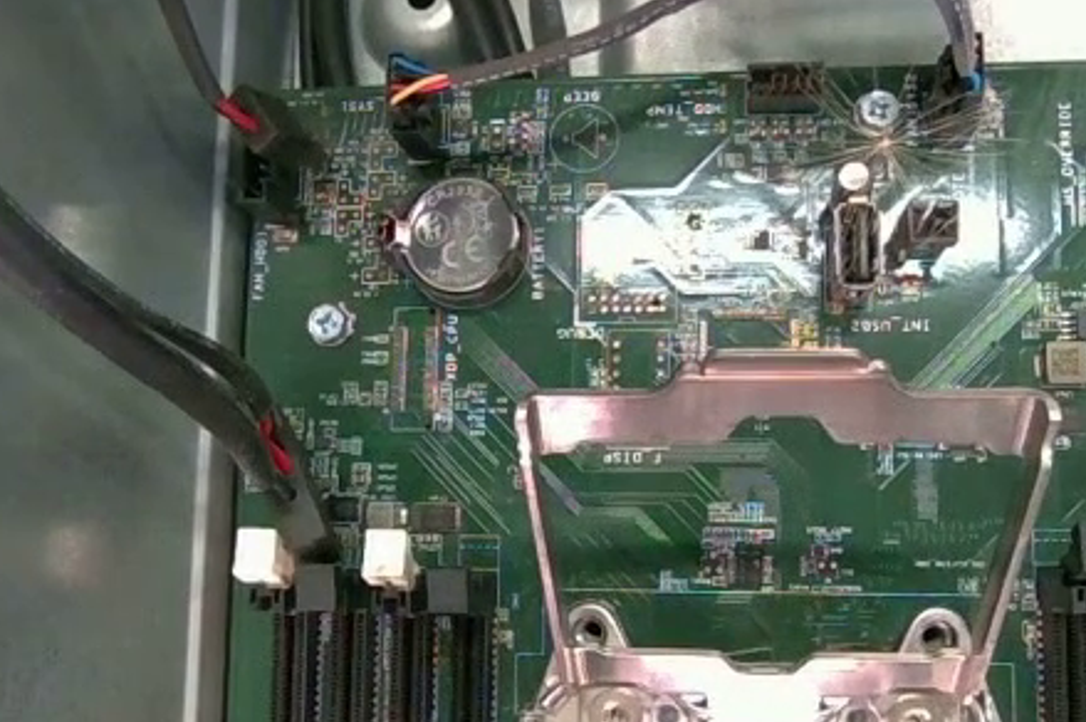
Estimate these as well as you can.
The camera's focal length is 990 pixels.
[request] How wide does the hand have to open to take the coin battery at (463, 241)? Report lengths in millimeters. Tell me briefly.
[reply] 21 mm
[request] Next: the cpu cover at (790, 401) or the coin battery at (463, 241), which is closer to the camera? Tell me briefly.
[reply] The cpu cover sits closer.
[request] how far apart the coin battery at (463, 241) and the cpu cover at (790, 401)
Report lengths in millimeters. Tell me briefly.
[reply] The distance is about 75 mm.
